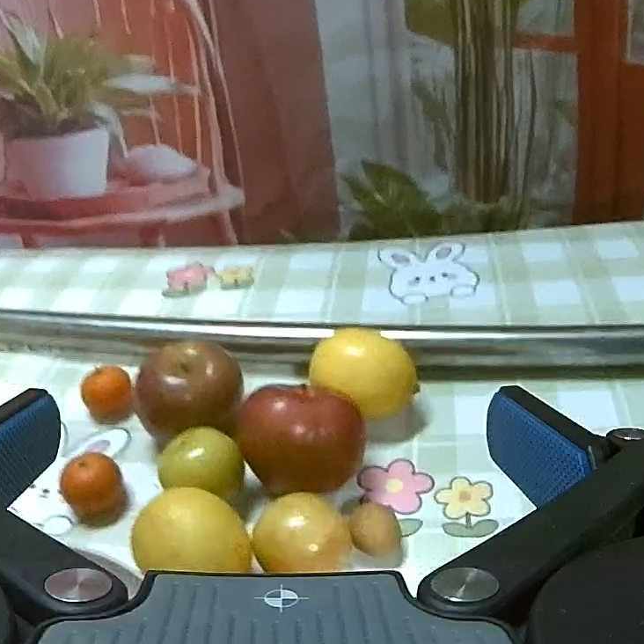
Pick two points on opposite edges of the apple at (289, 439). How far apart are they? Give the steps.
Physical size ≈ 6.8 cm
Endpoints: (236, 439), (364, 439)
Size in pixels = 364 - 236 = 128 px
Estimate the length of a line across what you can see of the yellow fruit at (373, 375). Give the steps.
Physical size ≈ 6.3 cm
Endpoints: (319, 342), (411, 398)
Size in pixels = √((411 - 319)² + (398 - 342)²) = 108 px
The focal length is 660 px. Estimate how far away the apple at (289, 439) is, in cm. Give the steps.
Depth = focal length · physical size / size in pixels = 660 · 6.8 / 128 = 35.1 cm
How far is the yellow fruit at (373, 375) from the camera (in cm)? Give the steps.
Depth = focal length · physical size / size in pixels = 660 · 6.3 / 108 = 38.5 cm
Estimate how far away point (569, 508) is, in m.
0.070
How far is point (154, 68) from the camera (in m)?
0.714
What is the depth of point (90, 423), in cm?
42.0
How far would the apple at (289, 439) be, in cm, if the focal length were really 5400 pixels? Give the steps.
Depth = focal length · physical size / size in pixels = 5400 · 6.8 / 128 = 286.9 cm
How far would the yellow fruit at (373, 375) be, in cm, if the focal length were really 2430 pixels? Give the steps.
Depth = focal length · physical size / size in pixels = 2430 · 6.3 / 108 = 141.8 cm
